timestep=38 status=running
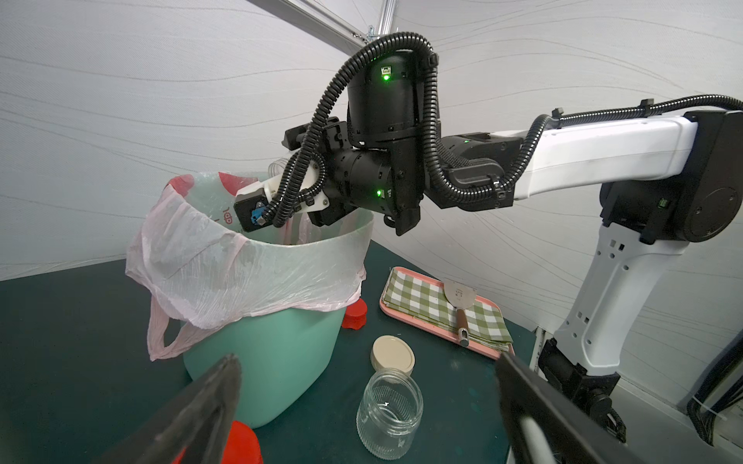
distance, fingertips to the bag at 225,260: 18.2 cm.
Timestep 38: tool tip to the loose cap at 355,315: 43.1 cm.
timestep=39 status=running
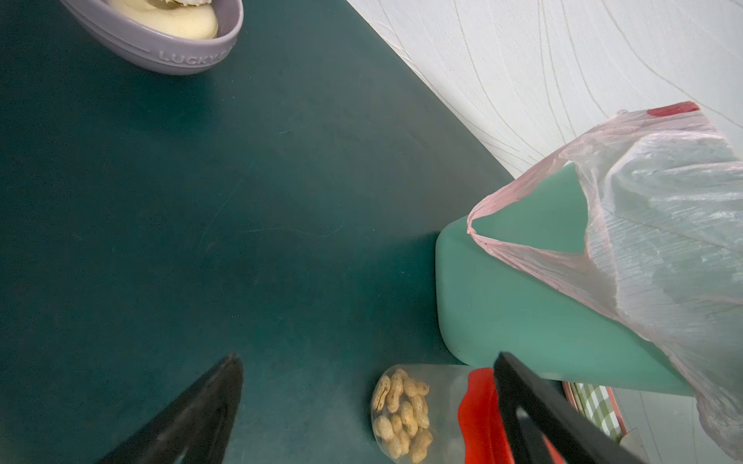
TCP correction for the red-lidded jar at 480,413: Right by 6.8 cm and down by 7.8 cm.
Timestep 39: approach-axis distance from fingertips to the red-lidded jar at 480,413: 2.9 cm.
